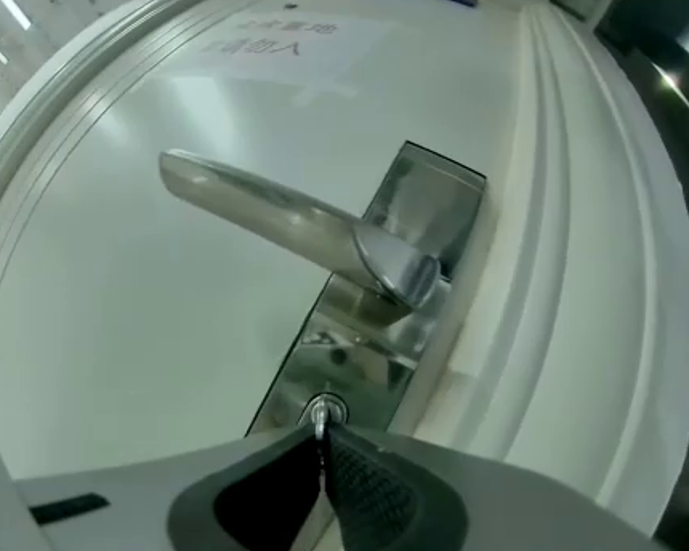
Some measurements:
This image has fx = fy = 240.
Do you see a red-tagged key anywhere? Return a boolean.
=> false
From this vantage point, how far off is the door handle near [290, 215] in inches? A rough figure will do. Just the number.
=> 3
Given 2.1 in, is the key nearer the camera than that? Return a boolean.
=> false
